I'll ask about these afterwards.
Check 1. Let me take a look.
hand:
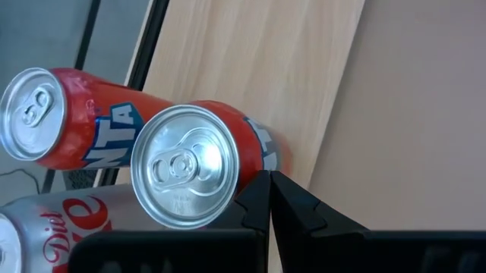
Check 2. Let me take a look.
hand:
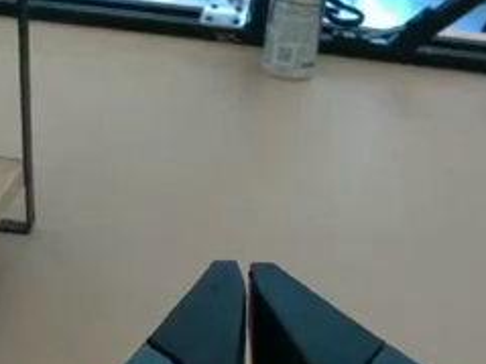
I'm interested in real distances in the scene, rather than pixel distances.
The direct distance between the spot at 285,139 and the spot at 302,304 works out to 0.454 meters.
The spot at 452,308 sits 0.370 meters from the camera.
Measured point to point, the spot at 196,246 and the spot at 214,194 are 0.068 meters apart.
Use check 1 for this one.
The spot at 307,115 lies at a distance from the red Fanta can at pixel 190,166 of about 0.125 meters.
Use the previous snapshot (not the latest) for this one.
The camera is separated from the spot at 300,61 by 0.210 meters.
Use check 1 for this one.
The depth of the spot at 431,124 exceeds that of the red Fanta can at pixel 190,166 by 0.106 meters.
